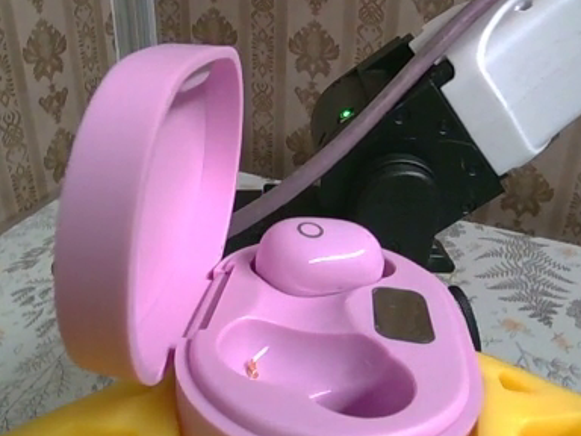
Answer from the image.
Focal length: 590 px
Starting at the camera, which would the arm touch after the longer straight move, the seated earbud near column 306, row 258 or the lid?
the seated earbud
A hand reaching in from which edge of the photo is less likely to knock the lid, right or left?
right
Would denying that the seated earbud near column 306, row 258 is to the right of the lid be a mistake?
yes
